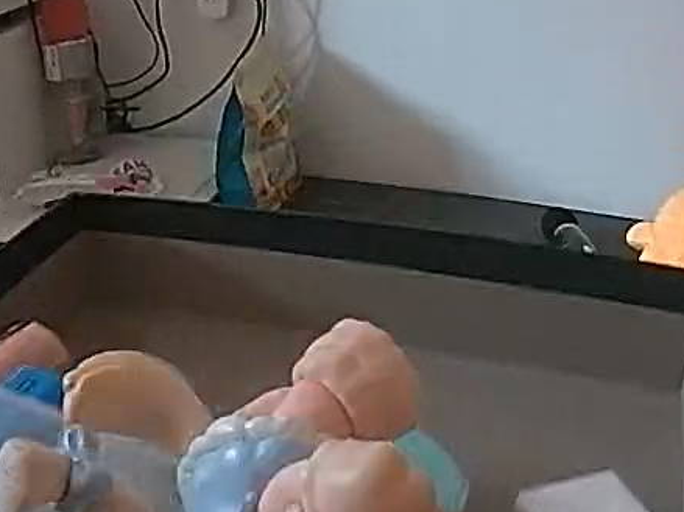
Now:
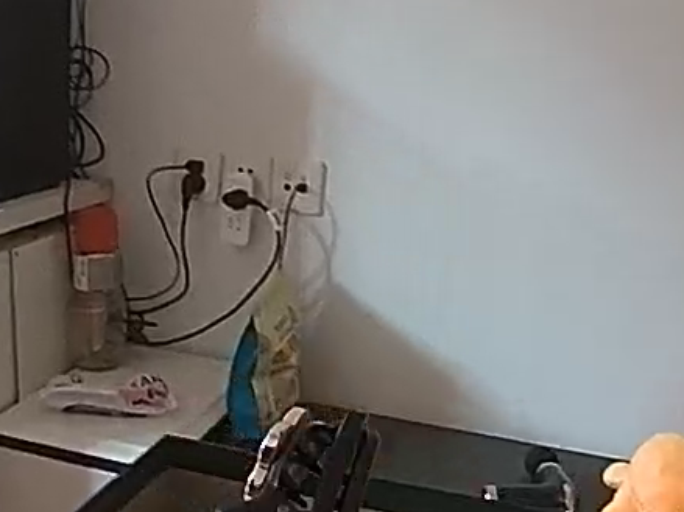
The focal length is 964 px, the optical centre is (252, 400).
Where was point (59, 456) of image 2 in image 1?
hidden
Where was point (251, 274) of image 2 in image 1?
[233, 47]
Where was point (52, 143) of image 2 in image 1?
out of view
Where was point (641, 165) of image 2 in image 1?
out of view
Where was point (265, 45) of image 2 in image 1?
out of view
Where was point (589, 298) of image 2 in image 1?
[599, 48]
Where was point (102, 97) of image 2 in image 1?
out of view
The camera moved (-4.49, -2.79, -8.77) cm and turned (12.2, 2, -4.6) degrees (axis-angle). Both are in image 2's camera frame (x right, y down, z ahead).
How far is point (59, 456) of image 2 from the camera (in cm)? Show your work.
In image 1: hidden, so can't triangulate
Depth ~ 129.9 cm
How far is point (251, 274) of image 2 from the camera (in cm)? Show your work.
In image 1: (233, 47)
Lens distortion: too large to triangulate
Depth ~ 152.1 cm
